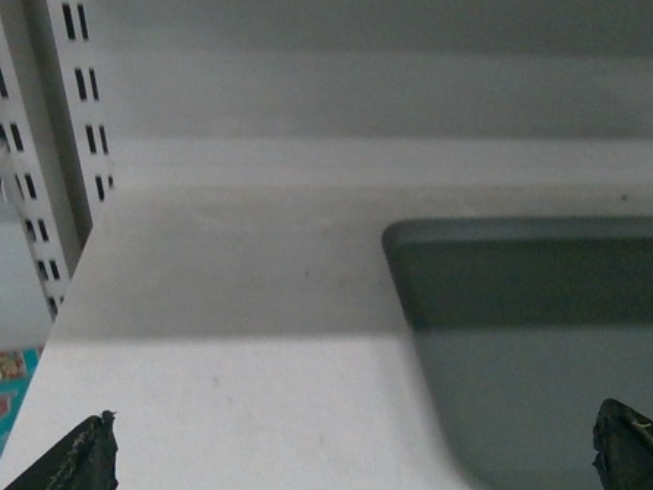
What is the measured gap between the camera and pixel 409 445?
315mm

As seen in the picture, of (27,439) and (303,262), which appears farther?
(303,262)

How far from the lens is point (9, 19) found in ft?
1.542

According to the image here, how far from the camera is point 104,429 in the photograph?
0.092 m

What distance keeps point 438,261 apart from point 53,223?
1.200ft

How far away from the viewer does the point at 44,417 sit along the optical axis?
0.317 m

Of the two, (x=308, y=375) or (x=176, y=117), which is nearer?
(x=308, y=375)

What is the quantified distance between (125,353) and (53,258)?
10.68 inches

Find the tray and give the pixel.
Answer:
(579, 357)

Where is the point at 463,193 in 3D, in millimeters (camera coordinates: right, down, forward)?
(126, -47, 562)

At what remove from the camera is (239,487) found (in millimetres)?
288

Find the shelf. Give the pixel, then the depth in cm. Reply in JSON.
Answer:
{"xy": [243, 401], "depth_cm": 33.6}

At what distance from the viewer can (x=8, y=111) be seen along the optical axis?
19.62 inches

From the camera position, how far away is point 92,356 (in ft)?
1.180

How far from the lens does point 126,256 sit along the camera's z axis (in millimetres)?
452

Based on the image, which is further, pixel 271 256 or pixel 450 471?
pixel 271 256

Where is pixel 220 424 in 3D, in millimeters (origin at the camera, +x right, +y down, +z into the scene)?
(-60, 101, 321)

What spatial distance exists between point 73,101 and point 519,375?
0.407m

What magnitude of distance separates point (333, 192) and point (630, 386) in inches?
11.61
